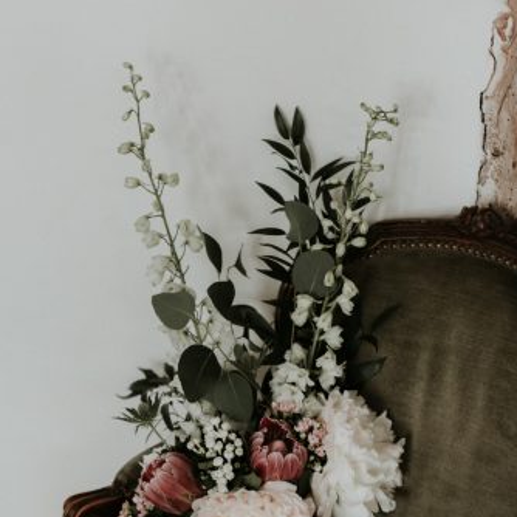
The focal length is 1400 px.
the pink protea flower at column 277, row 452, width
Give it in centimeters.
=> 5.2 centimeters
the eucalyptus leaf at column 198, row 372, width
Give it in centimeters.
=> 4.3 centimeters
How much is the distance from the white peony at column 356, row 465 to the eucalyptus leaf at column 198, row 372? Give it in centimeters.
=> 18.7 centimeters
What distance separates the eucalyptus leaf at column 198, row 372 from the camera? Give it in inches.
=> 56.3 inches
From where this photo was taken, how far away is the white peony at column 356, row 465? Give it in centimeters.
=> 142.6 centimeters
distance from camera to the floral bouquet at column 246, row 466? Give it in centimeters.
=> 143.6 centimeters
